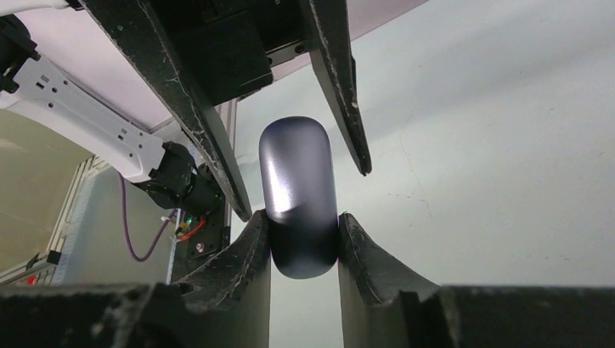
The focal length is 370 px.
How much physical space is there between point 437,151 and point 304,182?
0.39m

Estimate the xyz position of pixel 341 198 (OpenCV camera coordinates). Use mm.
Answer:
(47, 34, 517)

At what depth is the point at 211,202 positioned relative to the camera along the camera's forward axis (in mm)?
629

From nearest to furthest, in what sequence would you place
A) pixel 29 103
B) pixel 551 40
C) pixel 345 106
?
1. pixel 345 106
2. pixel 29 103
3. pixel 551 40

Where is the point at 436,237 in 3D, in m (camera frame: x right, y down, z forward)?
(0.148, 0.073, 0.419)

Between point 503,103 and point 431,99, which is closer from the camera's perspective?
point 503,103

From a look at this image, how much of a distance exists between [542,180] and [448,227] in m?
0.11

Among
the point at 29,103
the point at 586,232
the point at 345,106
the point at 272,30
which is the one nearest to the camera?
the point at 345,106

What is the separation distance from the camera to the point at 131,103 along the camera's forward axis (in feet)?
2.84

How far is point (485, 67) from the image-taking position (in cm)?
49.9

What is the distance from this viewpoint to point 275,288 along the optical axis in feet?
1.63

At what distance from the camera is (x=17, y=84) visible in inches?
15.49

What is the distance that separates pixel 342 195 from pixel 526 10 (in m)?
0.37

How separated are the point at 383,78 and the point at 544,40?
0.22m

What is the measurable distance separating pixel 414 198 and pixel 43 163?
1.23m

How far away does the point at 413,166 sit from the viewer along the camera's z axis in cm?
48.1

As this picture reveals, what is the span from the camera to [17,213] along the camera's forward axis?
3.822 feet

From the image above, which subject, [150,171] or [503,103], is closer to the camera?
[503,103]

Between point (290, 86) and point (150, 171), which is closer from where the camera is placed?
point (150, 171)

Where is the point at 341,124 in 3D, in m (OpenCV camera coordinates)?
(0.016, -0.023, 0.171)

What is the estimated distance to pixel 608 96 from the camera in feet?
1.30

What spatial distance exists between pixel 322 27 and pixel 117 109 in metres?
0.87

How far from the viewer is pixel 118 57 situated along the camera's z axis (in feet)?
2.50
